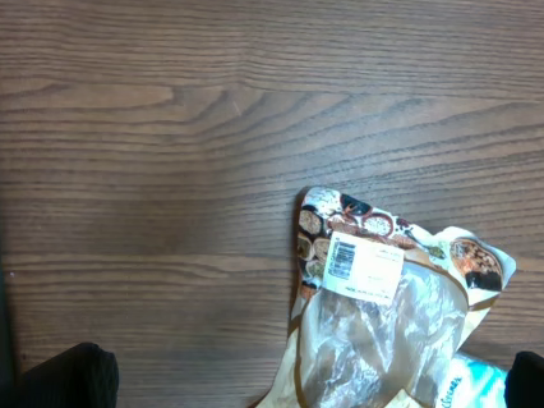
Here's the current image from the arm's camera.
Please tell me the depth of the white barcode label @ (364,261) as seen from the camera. 10.6 in
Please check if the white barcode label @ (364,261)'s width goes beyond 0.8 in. yes
